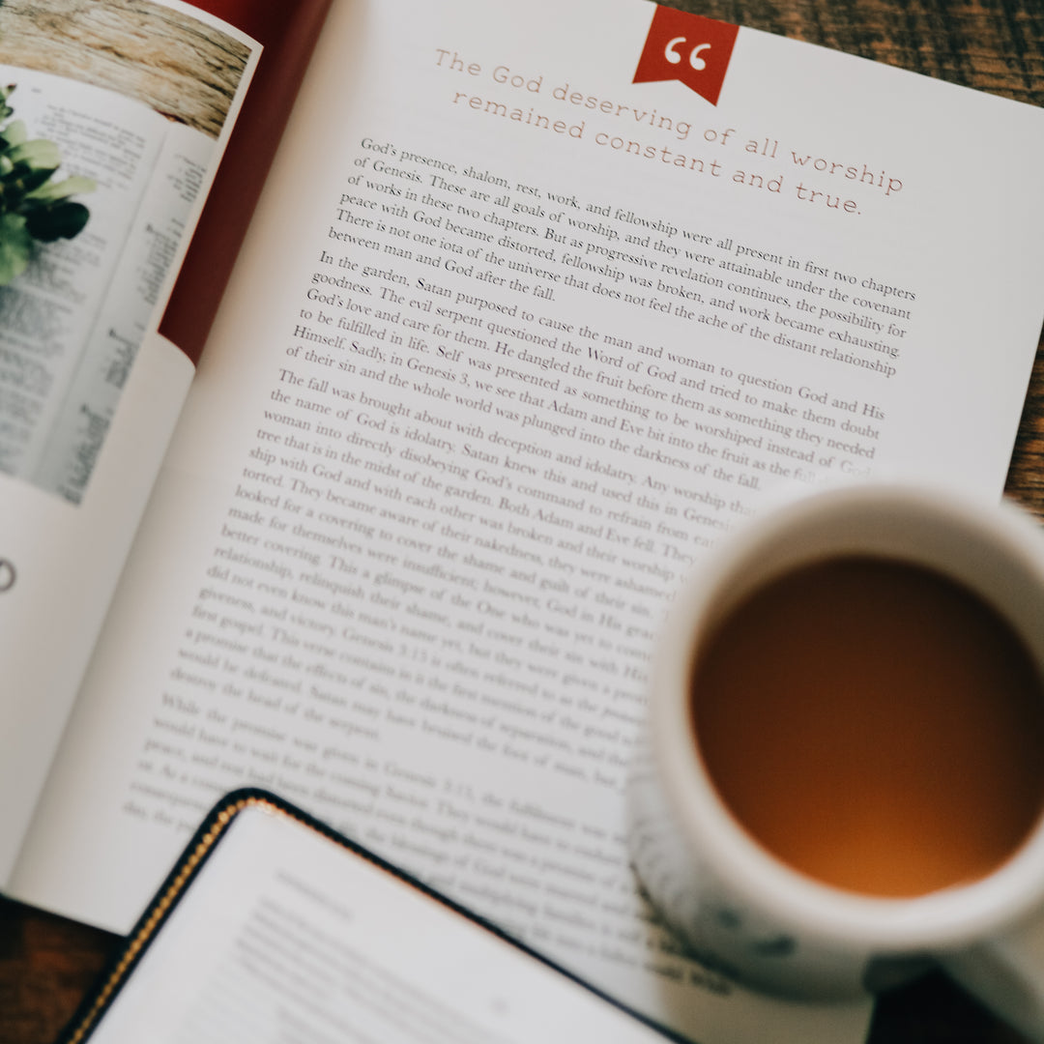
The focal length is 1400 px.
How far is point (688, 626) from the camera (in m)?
0.27
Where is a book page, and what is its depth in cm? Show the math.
Location: (340, 957)
Edge pixels: (157, 937), (662, 1036)
Size in the image = √((662 - 157)² + (1036 - 937)²) = 515 px
Real size ≈ 12.3 cm
Depth = focal length · real size / size in the image = 1400 · 12.3 / 515 = 33.4 cm
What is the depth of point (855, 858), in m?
0.29
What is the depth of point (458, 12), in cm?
39.0
